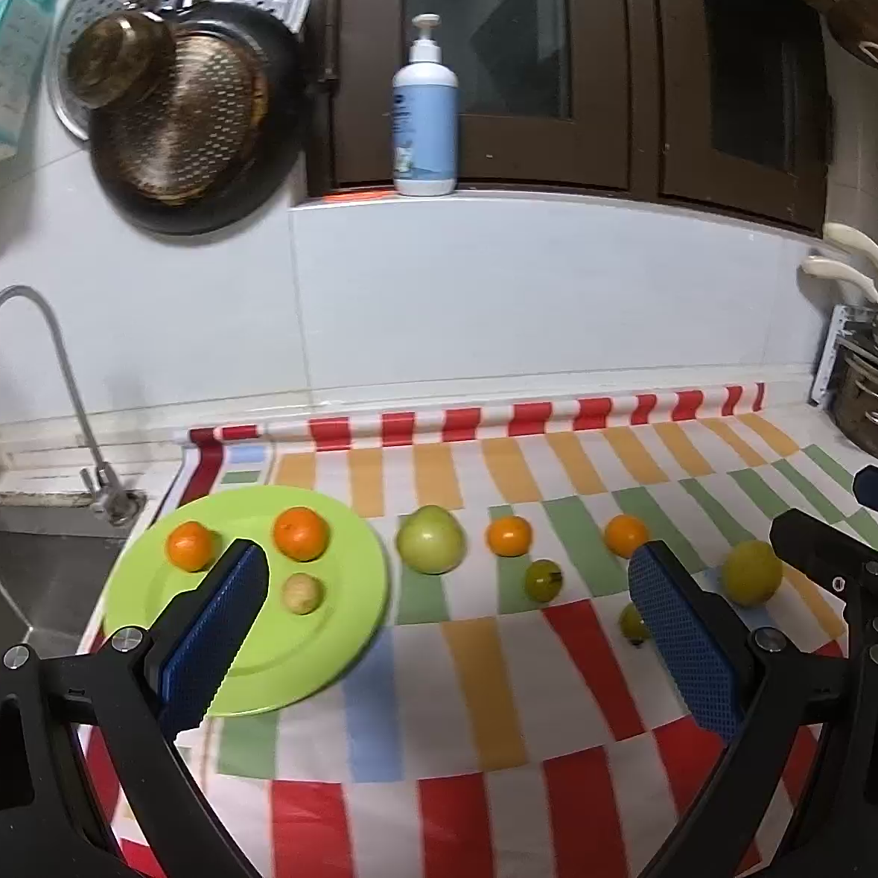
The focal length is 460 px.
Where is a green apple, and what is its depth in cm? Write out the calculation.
Position in the image: (430, 540)
Edge pixels: (399, 555), (462, 526)
Apparent span = sqrt((462 - 399)^2 + (555 - 526)^2) = 69 px
Physical span: about 4.9 cm
Depth = focal length * physical span / apparent span = 460 * 4.9 / 69 = 32.7 cm
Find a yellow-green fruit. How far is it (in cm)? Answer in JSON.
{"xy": [752, 571], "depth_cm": 25.8}
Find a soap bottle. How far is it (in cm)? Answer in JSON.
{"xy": [426, 112], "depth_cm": 34.8}
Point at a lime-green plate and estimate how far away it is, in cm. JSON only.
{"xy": [335, 655], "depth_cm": 24.2}
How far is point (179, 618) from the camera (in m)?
0.07
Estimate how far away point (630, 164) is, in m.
0.45
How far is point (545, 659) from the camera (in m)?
0.26
